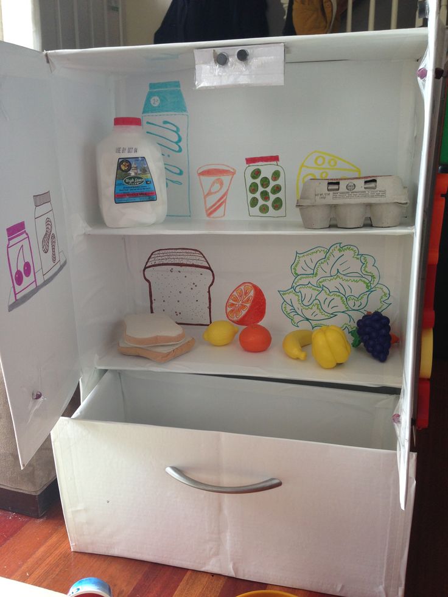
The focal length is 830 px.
The real-world width of the white plastic milk jug at [130, 177] is close to 4 inches.
The segment joining the white plastic milk jug at [130, 177] and the egg carton at [352, 201] has a length of 12 inches.
The true length of the egg carton at [352, 201], not its pixel size, is 6 inches.
